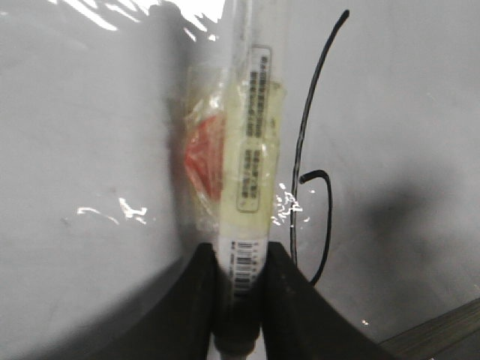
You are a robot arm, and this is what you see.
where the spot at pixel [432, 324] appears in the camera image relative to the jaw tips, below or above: below
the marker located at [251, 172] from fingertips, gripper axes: 0 centimeters right; 3 centimeters up; 0 centimeters back
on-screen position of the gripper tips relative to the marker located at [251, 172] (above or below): below
